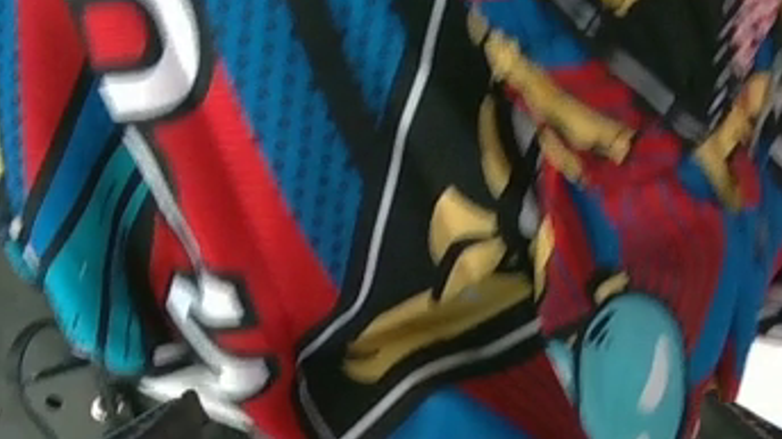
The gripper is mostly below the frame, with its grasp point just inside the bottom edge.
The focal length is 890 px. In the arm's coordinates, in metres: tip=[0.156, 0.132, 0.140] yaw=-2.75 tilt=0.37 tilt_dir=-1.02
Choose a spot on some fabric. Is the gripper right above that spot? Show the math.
Fabric: at (455, 185)
Spot straight below the gripper: (460, 309)
Gap right in the image ~ 0.000 m
Gap up in the image ~ 0.028 m
Image right, in the arm's axes = (cos(yaw), sin(yaw)) = (cos(-2.75), sin(-2.75)) = (-0.924, -0.382)
Image up, in the arm's axes = (-sin(yaw), cos(yaw)) = (0.382, -0.924)
Move = gap right * image right + gap up * image up = 0.000 * (-0.924, -0.382) + 0.028 * (0.382, -0.924) = (0.011, -0.026) m
Goal = tip + move = (0.156, 0.132) + (0.011, -0.026) = (0.167, 0.106) m
Length of the move = sqrt(0.011**2 + (-0.026)**2) = 0.028 m
Lined up (within 0.02 m)? 0.028 >= 0.02, so no
